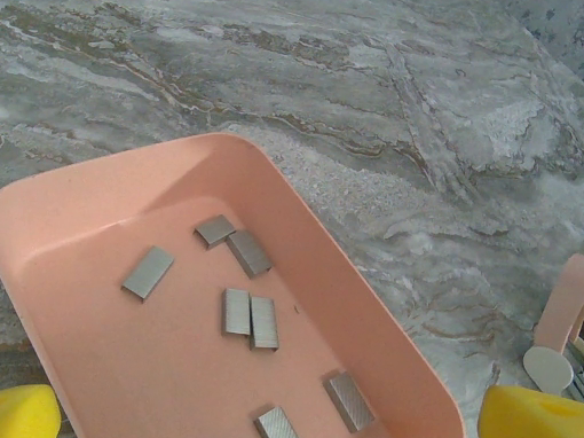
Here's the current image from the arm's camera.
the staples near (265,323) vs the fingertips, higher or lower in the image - Higher.
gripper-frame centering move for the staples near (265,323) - 0.001 m left, then 0.058 m down.
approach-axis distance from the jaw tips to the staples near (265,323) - 0.111 m.
